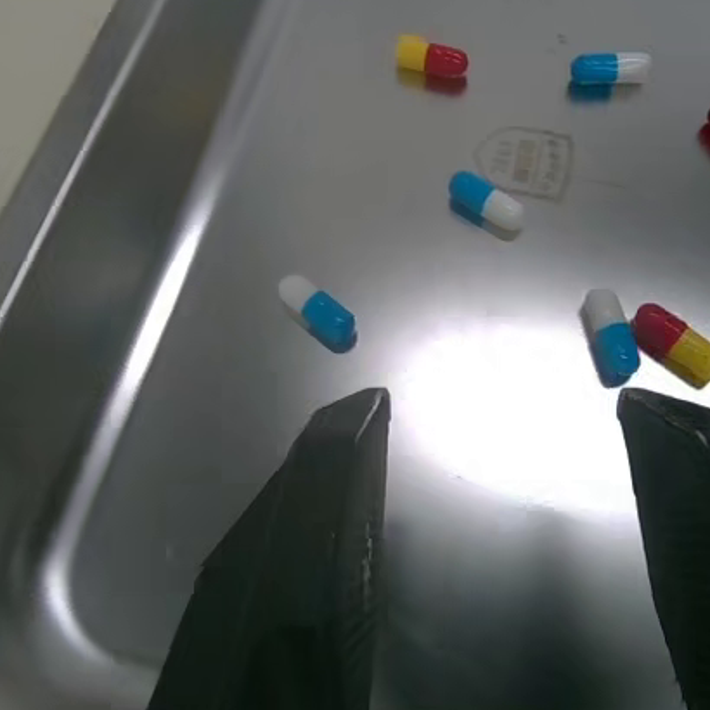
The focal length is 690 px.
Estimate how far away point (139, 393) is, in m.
0.144
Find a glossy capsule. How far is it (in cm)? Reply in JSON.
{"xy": [669, 340], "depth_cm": 14.0}
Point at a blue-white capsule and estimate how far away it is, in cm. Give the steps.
Position in the image: (314, 309)
Opposite edges: (281, 281), (353, 343)
Size in pixels = √((353 − 281)² + (343 − 281)²) = 95 px
True size ≈ 2.1 cm
Depth = focal length × true size ÷ size in pixels = 690 × 2.1 ÷ 95 = 15.3 cm
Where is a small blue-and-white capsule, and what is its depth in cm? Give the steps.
Position in the image: (487, 205)
Opposite edges: (450, 181), (520, 223)
Size in pixels = √((520 − 450)² + (223 − 181)²) = 82 px
True size ≈ 1.9 cm
Depth = focal length × true size ÷ size in pixels = 690 × 1.9 ÷ 82 = 16.0 cm
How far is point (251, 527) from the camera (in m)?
0.068
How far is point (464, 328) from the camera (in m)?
0.148
